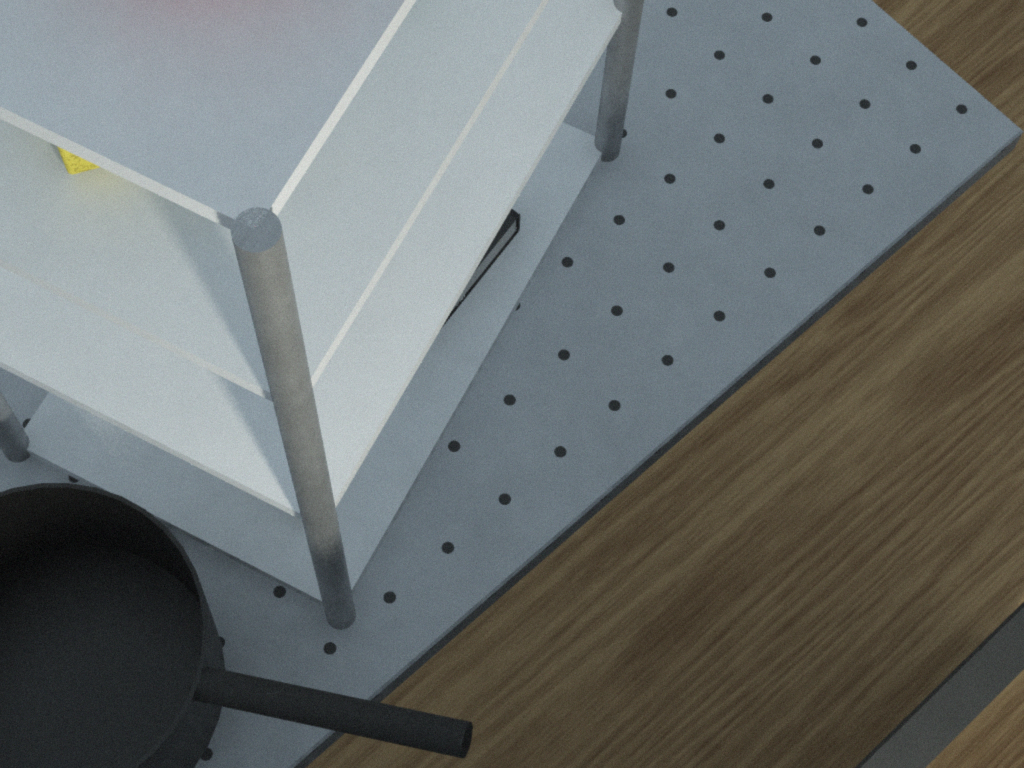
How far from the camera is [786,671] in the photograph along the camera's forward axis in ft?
6.717

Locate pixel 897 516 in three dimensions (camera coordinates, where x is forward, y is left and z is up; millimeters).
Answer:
(2124, -453, -156)

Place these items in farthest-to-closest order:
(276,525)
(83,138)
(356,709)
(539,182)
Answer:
(539,182) > (276,525) > (356,709) > (83,138)

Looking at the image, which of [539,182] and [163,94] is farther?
[539,182]

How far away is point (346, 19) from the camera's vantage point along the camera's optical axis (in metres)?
0.748

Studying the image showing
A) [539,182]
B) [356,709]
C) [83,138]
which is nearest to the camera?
[83,138]

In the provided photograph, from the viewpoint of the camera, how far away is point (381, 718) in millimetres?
1055

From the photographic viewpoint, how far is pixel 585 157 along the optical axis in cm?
134.9

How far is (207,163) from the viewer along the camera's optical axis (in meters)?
0.720

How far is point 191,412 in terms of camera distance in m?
1.066

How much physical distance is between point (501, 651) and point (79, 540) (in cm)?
89.9

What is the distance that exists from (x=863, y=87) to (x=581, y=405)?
0.347 meters

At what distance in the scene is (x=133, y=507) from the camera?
3.685ft

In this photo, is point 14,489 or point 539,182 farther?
point 539,182

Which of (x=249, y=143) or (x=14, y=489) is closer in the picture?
(x=249, y=143)

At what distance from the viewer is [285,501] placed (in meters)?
1.046

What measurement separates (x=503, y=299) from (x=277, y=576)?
25.8cm

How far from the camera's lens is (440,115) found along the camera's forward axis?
37.03 inches

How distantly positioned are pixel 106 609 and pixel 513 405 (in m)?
0.313

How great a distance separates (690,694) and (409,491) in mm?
878

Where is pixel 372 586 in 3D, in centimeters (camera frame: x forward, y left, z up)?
(122.7, 9.5, -13.7)

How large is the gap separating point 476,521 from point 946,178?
17.61 inches

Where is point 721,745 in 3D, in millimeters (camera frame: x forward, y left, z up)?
(2012, -233, -403)
